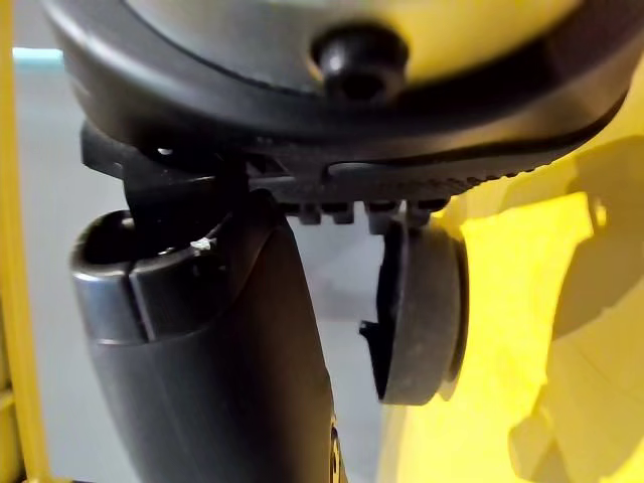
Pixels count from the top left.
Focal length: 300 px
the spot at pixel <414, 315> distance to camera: 18.3 centimeters
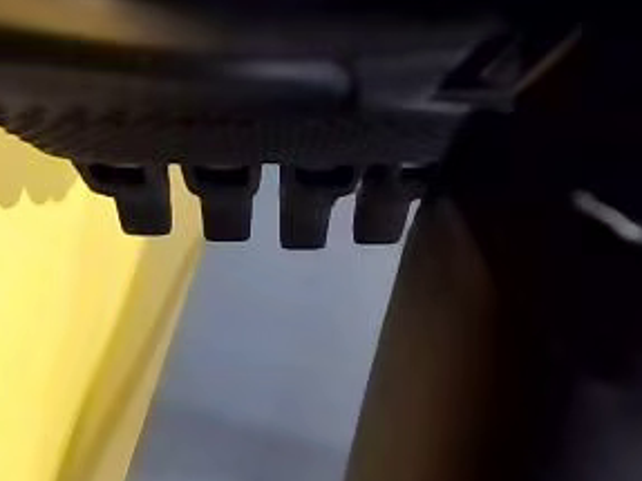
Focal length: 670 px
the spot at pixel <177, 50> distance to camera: 4.9 centimeters
